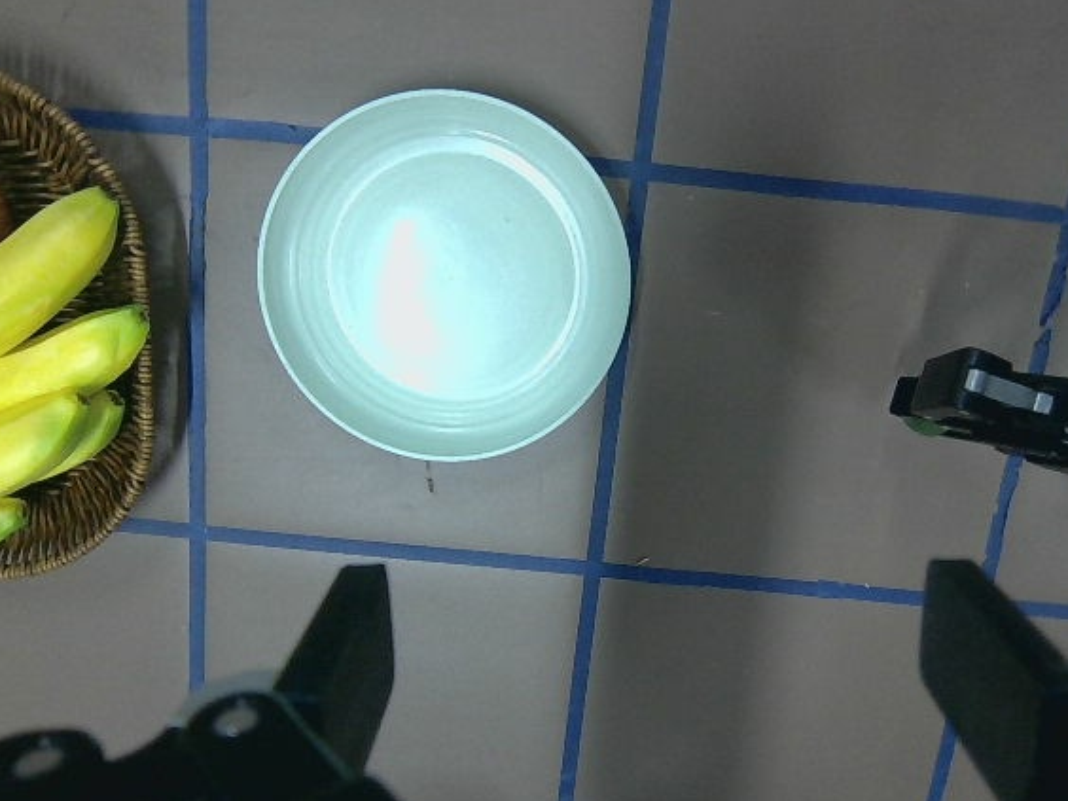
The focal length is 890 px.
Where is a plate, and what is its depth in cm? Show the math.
Position in the image: (444, 266)
Edges: (258, 274), (629, 274)
Size in the image = 629 - 258 = 371 px
Physical size ≈ 19.4 cm
Distance from the camera = focal length · physical size / size in the image = 890 · 19.4 / 371 = 46.5 cm
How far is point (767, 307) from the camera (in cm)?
49.2
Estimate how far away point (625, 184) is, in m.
0.47
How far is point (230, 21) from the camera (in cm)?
45.4
